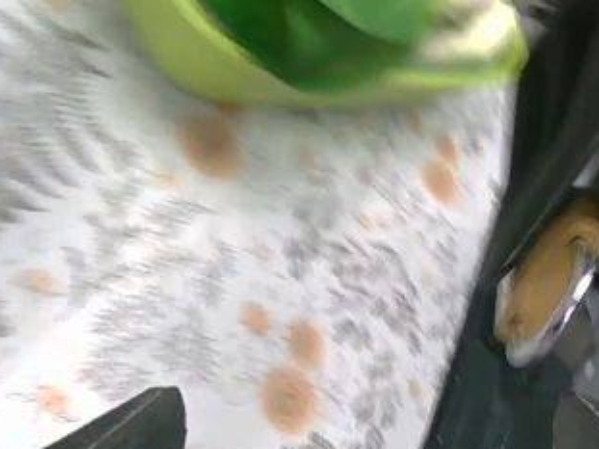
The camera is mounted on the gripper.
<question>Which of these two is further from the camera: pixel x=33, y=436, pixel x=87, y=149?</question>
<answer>pixel x=87, y=149</answer>
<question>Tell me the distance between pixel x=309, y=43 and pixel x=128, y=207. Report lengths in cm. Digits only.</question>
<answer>14.0</answer>
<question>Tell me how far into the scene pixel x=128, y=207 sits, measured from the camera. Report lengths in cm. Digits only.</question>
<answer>45.1</answer>
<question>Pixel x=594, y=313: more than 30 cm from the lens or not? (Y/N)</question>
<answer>Y</answer>
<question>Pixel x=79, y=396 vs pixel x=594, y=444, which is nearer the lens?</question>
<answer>pixel x=594, y=444</answer>
